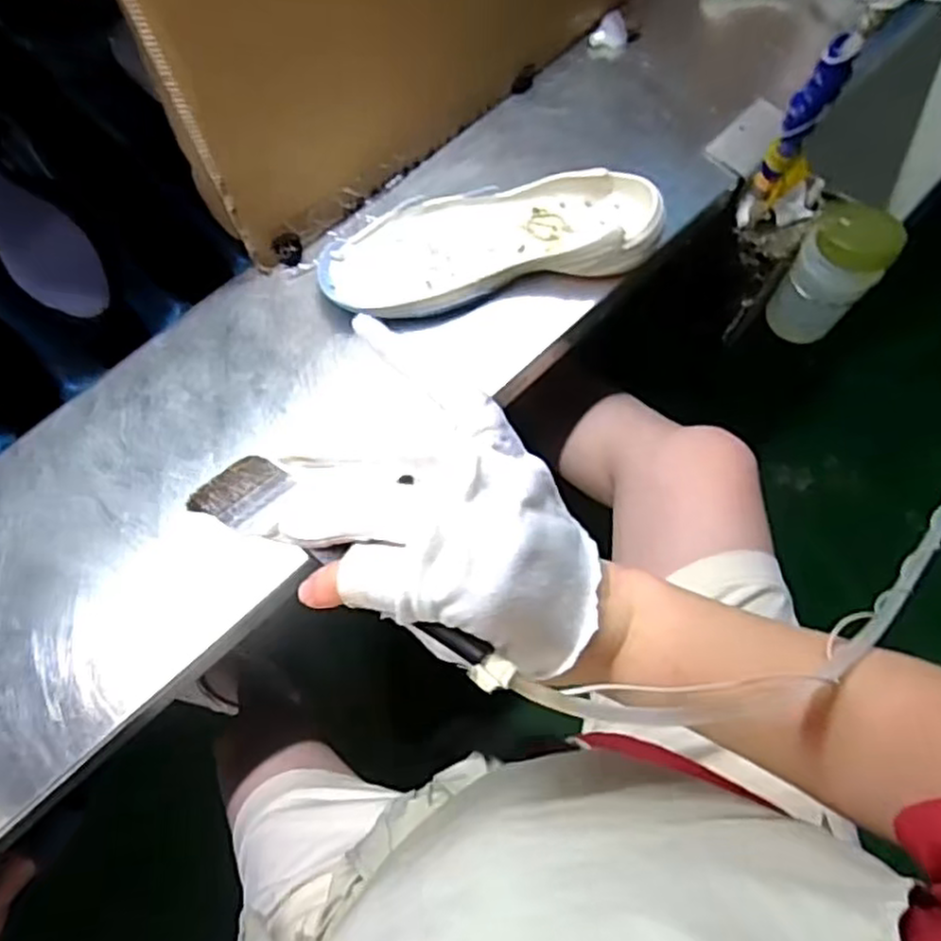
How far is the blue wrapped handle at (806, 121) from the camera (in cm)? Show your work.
Edge pixels: (851, 31), (768, 204)
Real size ≈ 15.2 cm
Size in the image = √((851 − 768)² + (204 − 31)²) = 192 px
Focal length ≈ 720 px
Depth = focal length × real size ÷ size in the image = 720 × 15.2 ÷ 192 = 57.0 cm
